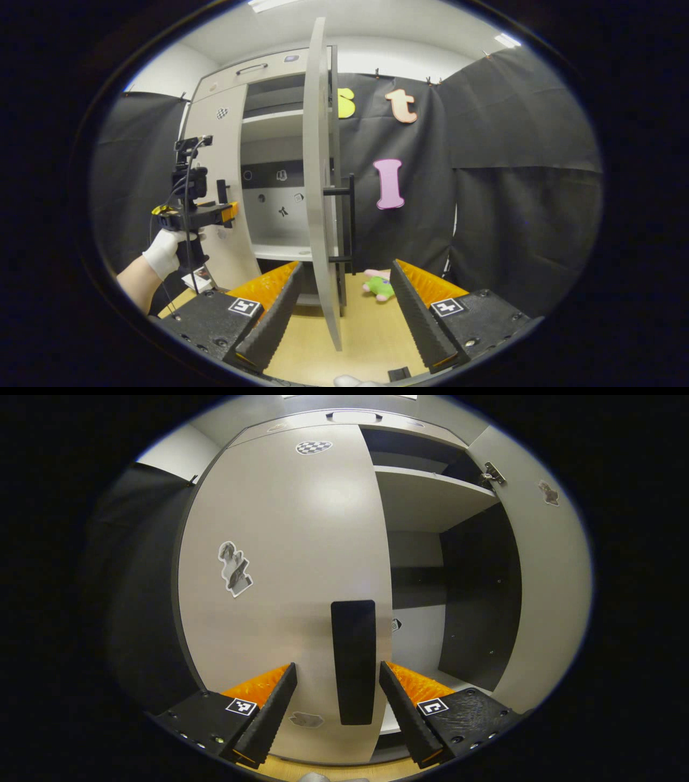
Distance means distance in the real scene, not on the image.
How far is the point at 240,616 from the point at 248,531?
102mm

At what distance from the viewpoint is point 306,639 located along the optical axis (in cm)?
15.7

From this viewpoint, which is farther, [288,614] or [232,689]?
[288,614]

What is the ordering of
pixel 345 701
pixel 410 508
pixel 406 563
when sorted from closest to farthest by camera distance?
1. pixel 345 701
2. pixel 410 508
3. pixel 406 563

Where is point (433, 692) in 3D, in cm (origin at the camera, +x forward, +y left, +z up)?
(8.1, -5.9, -7.4)

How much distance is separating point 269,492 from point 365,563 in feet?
0.465

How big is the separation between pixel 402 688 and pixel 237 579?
181 millimetres

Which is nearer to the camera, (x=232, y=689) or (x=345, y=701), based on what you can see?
(x=232, y=689)

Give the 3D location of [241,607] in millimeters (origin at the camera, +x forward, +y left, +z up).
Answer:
(154, 102, -19)

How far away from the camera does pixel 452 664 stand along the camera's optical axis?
35.3 centimetres

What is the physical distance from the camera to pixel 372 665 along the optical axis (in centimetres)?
14.4

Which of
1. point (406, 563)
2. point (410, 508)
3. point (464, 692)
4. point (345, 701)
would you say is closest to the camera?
point (464, 692)

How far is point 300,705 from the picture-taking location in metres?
0.157

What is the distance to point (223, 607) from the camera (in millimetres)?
152

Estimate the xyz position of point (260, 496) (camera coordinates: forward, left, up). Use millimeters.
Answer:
(149, 92, 120)

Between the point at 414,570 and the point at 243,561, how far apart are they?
390 millimetres

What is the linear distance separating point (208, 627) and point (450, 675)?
54.5cm

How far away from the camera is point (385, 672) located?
131 millimetres

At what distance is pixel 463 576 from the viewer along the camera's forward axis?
0.326m

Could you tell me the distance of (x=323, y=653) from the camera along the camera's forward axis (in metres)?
0.156

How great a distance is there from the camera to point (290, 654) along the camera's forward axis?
6.17 inches

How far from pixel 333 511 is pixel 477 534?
0.299 meters

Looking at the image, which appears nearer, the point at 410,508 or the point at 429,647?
the point at 410,508
